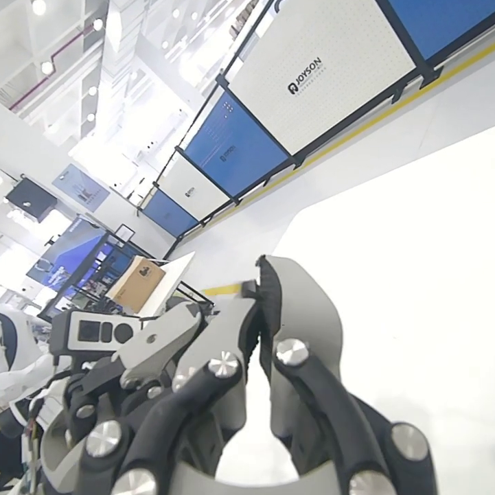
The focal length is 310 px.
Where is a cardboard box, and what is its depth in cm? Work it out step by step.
Location: (142, 277)
Endpoints: (120, 305), (153, 262)
Size in pixels = sqrt((153 - 120)^2 + (305 - 262)^2) = 54 px
Actual size: about 30.0 cm
Depth = focal length * actual size / size in pixels = 310 * 30.0 / 54 = 172.2 cm
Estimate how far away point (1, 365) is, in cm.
108.4
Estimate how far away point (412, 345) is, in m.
0.30
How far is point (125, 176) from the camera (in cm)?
513.2
